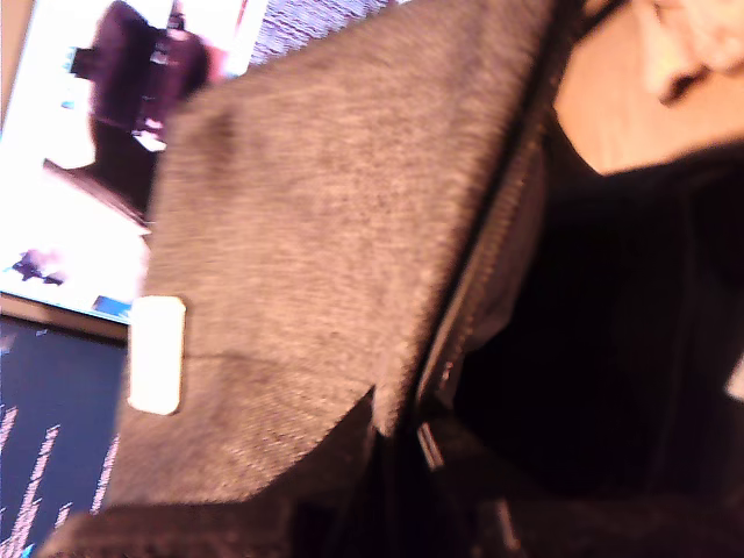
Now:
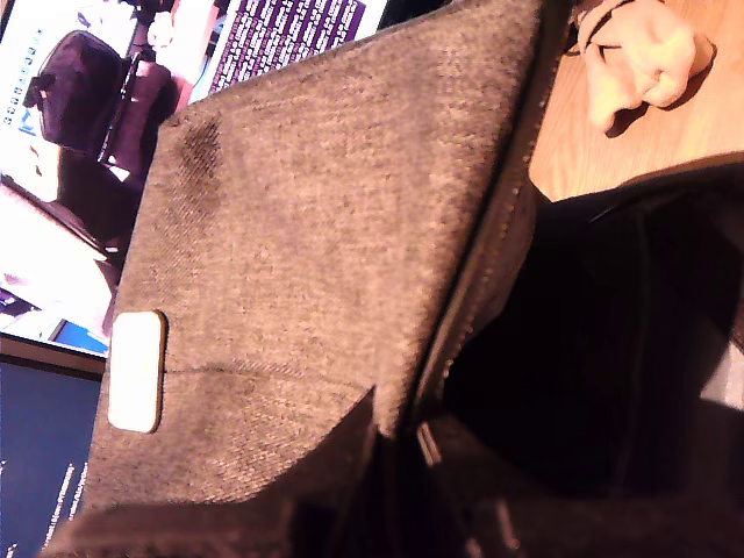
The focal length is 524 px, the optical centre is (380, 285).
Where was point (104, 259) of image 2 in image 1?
[148, 234]
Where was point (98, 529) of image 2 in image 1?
on the gripper
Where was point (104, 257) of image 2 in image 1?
[148, 231]
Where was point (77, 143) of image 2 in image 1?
[117, 116]
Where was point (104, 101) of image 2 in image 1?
[140, 73]
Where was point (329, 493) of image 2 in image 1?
on the gripper
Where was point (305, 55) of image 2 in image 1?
[340, 20]
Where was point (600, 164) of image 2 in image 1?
[654, 135]
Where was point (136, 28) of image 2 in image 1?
out of view
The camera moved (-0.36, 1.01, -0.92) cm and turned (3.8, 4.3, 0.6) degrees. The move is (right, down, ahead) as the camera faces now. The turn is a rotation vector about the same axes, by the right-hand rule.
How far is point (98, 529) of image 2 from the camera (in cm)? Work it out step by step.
Same point in image 1: it moves with the camera, so can't triangulate
Estimated depth ≈ 5.5 cm
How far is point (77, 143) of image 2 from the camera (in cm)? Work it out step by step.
Same point in image 1: (117, 116)
Lens distortion: small
With the camera's turn undone = (117, 116) rotated by (-3.8, -4.3, -0.6) degrees = (70, 150)
Parallax in x = 70 - 77 = -7 px, too small to triangulate
Estimated depth ≈ 47.3 cm
